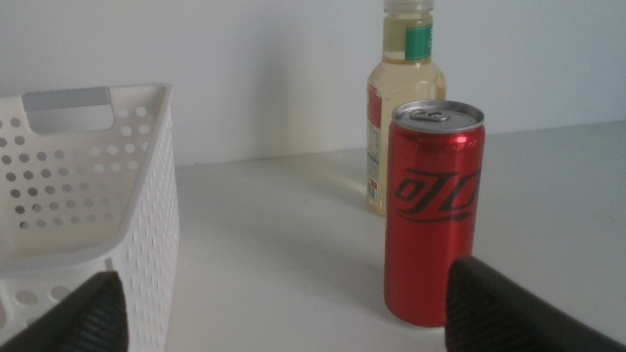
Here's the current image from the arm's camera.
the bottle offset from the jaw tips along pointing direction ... 0.347 meters
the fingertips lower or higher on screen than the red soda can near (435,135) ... lower
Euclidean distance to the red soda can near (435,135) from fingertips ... 0.202 meters
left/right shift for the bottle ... right: 0.110 meters
